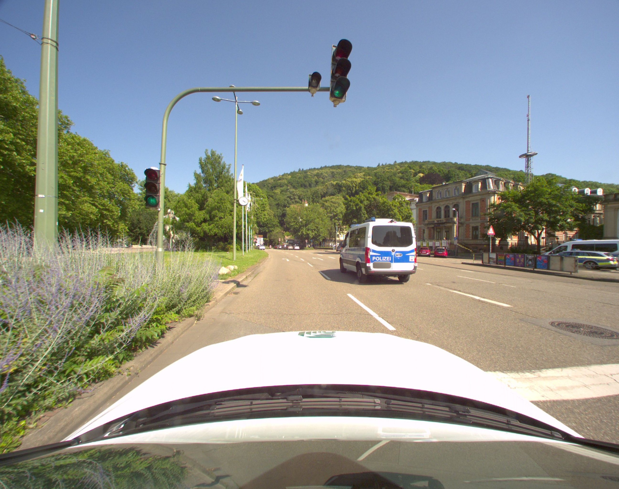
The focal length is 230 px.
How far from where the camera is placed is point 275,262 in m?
20.1

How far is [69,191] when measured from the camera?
73.4 feet

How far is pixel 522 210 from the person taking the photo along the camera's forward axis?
29.1 metres

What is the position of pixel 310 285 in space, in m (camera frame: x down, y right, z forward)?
(1.54, -0.13, 8.56)

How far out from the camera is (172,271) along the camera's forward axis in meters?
4.31

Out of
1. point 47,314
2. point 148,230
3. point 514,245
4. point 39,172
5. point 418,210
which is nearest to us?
point 47,314

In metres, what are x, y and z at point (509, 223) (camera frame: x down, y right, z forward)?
(-2.56, 26.10, 30.80)

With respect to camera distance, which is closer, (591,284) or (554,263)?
(591,284)

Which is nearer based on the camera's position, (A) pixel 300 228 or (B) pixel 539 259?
(B) pixel 539 259

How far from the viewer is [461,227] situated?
42.8 metres

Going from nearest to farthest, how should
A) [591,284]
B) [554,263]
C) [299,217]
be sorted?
1. [591,284]
2. [554,263]
3. [299,217]

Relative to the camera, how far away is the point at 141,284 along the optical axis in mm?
3441

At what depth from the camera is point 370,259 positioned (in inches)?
323

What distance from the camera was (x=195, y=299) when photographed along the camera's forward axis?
5.01 metres

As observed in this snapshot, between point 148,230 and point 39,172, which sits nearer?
point 39,172

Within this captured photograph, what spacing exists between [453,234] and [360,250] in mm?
40606

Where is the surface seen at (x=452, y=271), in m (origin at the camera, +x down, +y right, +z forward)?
(1.68, 8.37, 14.00)

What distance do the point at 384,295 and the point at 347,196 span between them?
28.7 m

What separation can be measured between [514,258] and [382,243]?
14.2 m

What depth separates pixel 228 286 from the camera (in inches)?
313

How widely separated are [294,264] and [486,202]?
38890mm

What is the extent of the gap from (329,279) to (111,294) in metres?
7.96

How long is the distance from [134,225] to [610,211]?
265ft
